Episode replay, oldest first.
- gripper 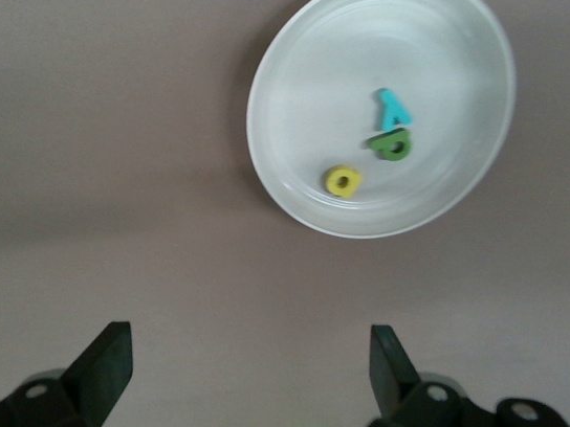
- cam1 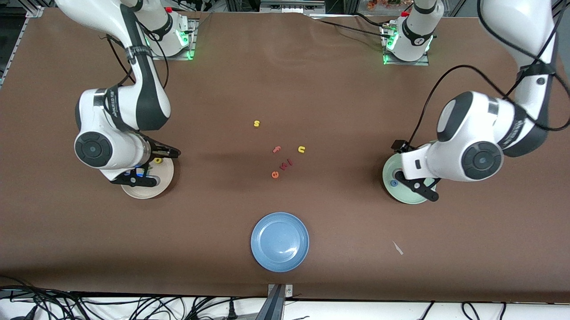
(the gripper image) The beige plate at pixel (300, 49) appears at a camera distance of 11.0 inches.
